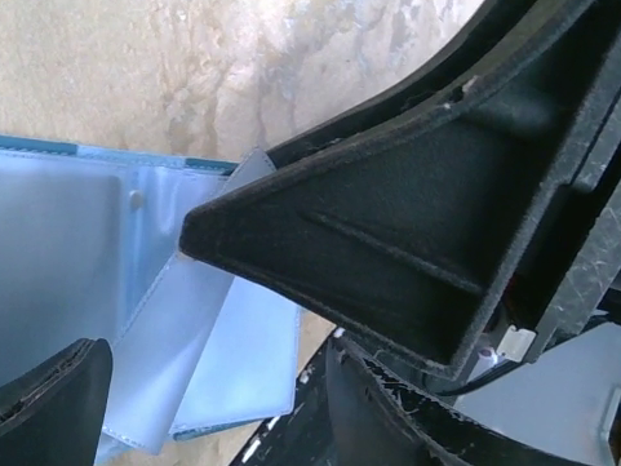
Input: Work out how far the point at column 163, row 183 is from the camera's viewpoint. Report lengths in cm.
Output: 18.5 centimeters.
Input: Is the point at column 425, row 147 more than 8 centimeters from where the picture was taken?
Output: Yep.
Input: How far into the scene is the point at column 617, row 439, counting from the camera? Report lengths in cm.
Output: 68.2 centimeters.
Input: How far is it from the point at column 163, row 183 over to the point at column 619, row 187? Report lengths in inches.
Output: 5.1 inches.
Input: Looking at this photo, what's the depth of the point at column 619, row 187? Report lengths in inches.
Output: 5.0 inches.
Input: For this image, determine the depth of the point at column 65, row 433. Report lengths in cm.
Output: 10.2 centimeters.
